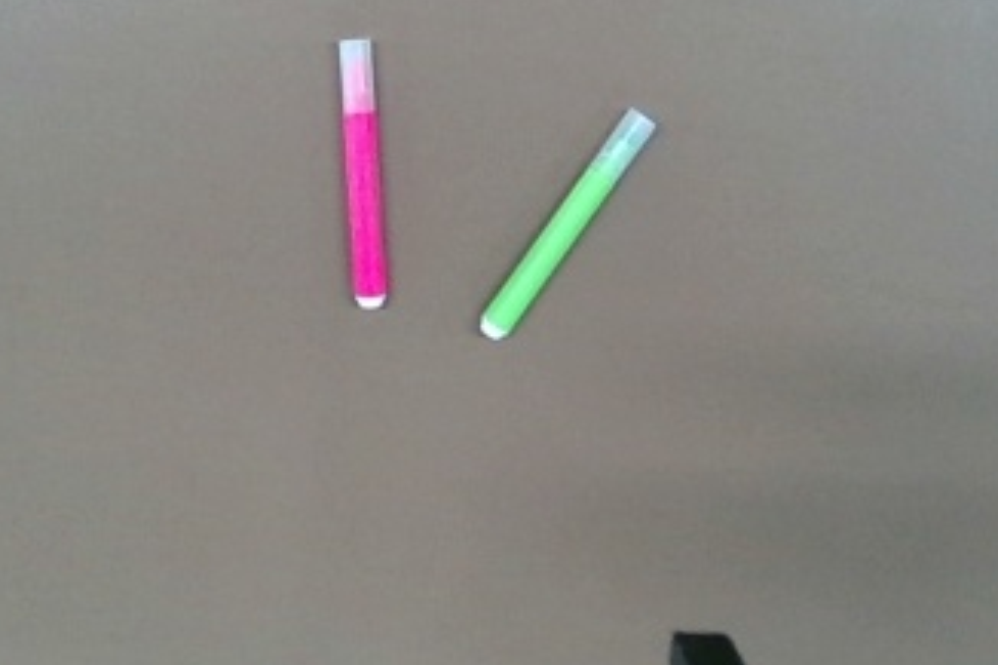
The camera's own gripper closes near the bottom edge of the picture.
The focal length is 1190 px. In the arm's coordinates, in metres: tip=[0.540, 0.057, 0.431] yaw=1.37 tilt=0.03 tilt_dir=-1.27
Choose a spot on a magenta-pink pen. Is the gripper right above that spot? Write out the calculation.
Magenta-pink pen: at (353, 56)
Going straight down, the gripper lands at: (408, 235)
Gap right in the image: about -0.025 m
Gap up in the image: about 0.089 m
Image right, in the arm's axes = (cos(yaw), sin(yaw)) = (cos(1.37), sin(1.37)) = (0.199, 0.980)
Image up, in the arm's axes = (-sin(yaw), cos(yaw)) = (-0.980, 0.199)
Move = gap right * image right + gap up * image up = -0.025 * (0.199, 0.980) + 0.089 * (-0.980, 0.199) = (-0.092, -0.007) m
New position = tip + move = (0.540, 0.057) + (-0.092, -0.007) = (0.448, 0.050) m
Distance to move = sqrt((-0.092)^2 + (-0.007)^2) = 0.092 m
Lined up (within 0.02 m)? 0.092 >= 0.02, so no
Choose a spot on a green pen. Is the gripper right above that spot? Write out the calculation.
Green pen: at (577, 209)
Going straight down, the gripper lands at: (408, 235)
Gap right in the image: about 0.084 m
Gap up in the image: about 0.013 m
Image right, in the arm's axes = (cos(yaw), sin(yaw)) = (cos(1.37), sin(1.37)) = (0.199, 0.980)
Image up, in the arm's axes = (-sin(yaw), cos(yaw)) = (-0.980, 0.199)
Move = gap right * image right + gap up * image up = 0.084 * (0.199, 0.980) + 0.013 * (-0.980, 0.199) = (0.004, 0.085) m
New position = tip + move = (0.540, 0.057) + (0.004, 0.085) = (0.544, 0.142) m
Distance to move = sqrt(0.004^2 + 0.085^2) = 0.085 m
Lined up (within 0.02 m)? 0.085 >= 0.02, so no
